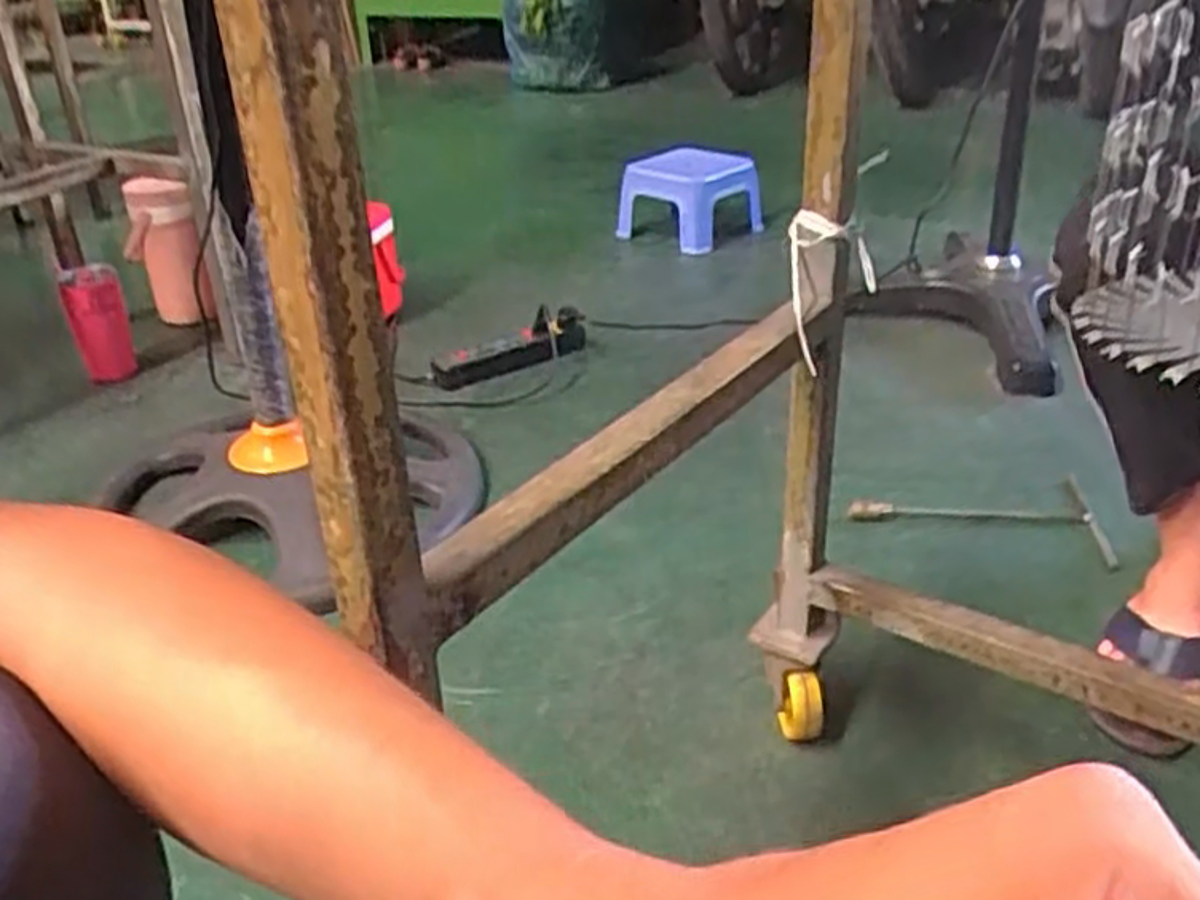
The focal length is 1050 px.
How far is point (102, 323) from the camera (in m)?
1.608
